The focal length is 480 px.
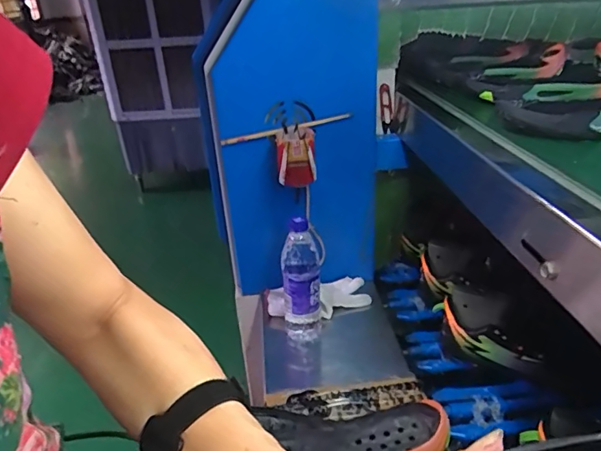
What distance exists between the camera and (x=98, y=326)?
0.356 meters

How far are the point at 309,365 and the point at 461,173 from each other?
1.403 feet

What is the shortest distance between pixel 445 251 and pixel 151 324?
0.691 m

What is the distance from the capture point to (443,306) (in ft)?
2.692

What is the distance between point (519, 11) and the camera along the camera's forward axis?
842 mm

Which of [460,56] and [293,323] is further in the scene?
[460,56]

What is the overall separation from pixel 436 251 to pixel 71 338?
71.8 centimetres

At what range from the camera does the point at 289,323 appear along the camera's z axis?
34.12 inches

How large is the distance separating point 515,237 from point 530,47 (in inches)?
22.32

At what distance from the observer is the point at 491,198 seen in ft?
1.768

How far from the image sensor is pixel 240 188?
0.948 metres

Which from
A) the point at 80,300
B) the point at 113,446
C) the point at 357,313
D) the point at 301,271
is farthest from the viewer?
the point at 357,313

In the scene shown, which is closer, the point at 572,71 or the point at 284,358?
the point at 284,358

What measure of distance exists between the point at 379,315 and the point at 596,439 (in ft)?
2.444

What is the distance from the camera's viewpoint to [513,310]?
2.449ft

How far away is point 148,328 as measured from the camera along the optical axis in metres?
0.351

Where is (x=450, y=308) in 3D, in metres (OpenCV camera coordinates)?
(0.253, 0.140, 0.808)

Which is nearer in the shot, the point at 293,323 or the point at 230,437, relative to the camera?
the point at 230,437

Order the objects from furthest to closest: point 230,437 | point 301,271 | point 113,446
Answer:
point 301,271 → point 113,446 → point 230,437

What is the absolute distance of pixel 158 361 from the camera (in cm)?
33.4

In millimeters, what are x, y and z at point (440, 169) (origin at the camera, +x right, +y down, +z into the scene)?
(203, -81, 693)

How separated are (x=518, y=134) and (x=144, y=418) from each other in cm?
54.8

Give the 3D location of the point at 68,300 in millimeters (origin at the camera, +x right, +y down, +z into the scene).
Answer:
(-155, 51, 329)
